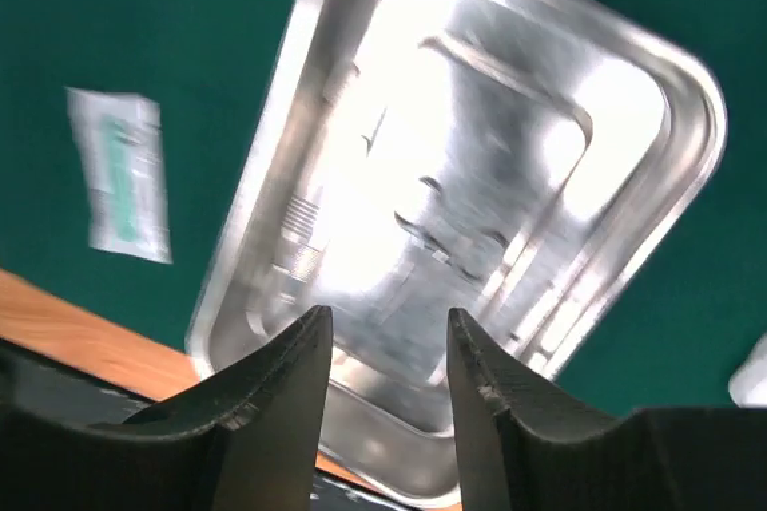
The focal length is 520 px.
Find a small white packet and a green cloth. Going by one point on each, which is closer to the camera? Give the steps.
Small white packet: at (115, 125), depth ≈ 28.2 cm
Green cloth: at (175, 20), depth ≈ 25.5 cm
Compare the depths: 25.5 < 28.2
Answer: green cloth
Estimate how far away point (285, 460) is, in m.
0.10
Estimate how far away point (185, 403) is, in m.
0.08
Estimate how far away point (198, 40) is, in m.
0.26
